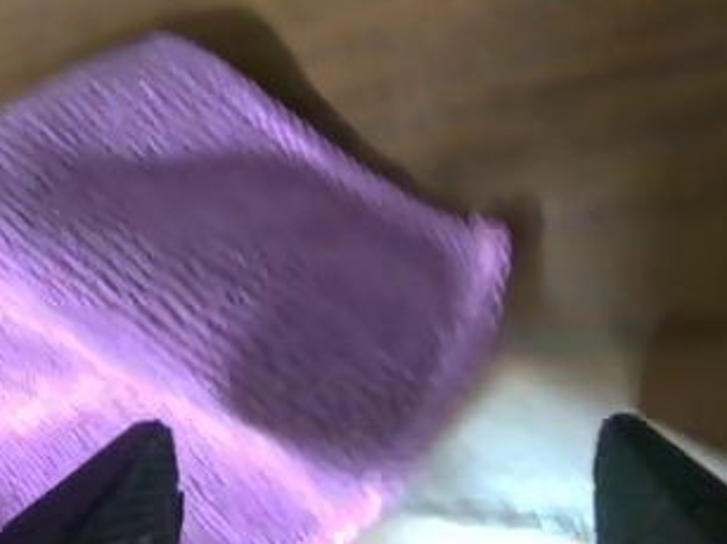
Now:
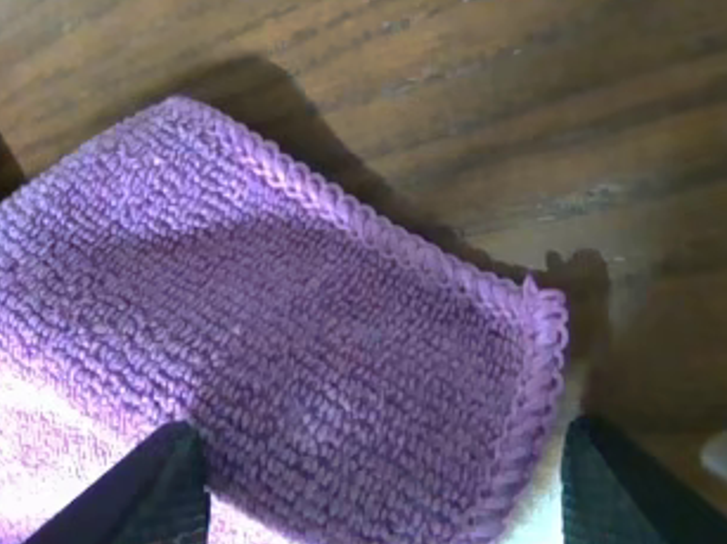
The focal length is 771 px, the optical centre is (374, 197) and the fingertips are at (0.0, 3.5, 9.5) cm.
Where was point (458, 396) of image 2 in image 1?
[412, 311]
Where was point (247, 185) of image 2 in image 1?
[232, 123]
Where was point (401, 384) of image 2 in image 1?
[363, 299]
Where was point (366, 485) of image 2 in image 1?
[328, 381]
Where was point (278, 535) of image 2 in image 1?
[244, 426]
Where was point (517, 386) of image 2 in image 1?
[464, 306]
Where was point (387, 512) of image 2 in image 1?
[345, 404]
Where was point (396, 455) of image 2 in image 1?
[357, 357]
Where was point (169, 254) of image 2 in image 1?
[154, 177]
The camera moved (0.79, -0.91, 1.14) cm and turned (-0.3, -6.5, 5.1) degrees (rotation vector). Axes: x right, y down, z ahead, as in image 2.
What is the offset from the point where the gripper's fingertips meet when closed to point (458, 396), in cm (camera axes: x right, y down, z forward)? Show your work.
Match in image 1: (412, 311)
Lens distortion: small
With the camera's turn undone = (412, 311) rotated by (0.3, 6.5, -5.1) degrees = (510, 301)
Parallax in y = 301 − 396 = -95 px
Pixels from centre = 301 − 197 = 104 px
Depth = (focal length × move down − pixels from centre × move ahead) / parallax = (771 × (-0.91) − 104 × 1.14) / (-95) = (-701.61 − 118.56) / (-95) = -820.17 / (-95) = 8.6 cm
Right of the camera = (x − centre x) × depth / focal length = (458 − 374) × 8.6 / 771 = 0.9 cm
Down from the camera = (y − centre y) × depth / focal length = (396 − 197) × 8.6 / 771 = 2.2 cm
From the fingertips = (right, down, depth) − fingertips = (0.9, 2.2, 8.6) − (0.0, 3.5, 9.5) = (0.9, -1.3, -0.9) cm
Between the fingers? maybe
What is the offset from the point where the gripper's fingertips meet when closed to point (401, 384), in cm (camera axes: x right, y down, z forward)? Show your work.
Match in image 1: (363, 299)
Lens distortion: small
With the camera's turn undone = (363, 299) rotated by (0.3, 6.5, -5.1) degrees = (460, 292)
Parallax in y = 292 − 384 = -92 px
Pixels from centre = 292 − 197 = 95 px
Depth = (focal length × move down − pixels from centre × move ahead) / parallax = (771 × (-0.91) − 95 × 1.14) / (-92) = (-701.61 − 108.3) / (-92) = -809.91 / (-92) = 8.8 cm
Right of the camera = (x − centre x) × depth / focal length = (401 − 374) × 8.8 / 771 = 0.3 cm
Down from the camera = (y − centre y) × depth / focal length = (384 − 197) × 8.8 / 771 = 2.1 cm
From the fingertips = (right, down, depth) − fingertips = (0.3, 2.1, 8.8) − (0.0, 3.5, 9.5) = (0.3, -1.4, -0.7) cm
Between the fingers? maybe
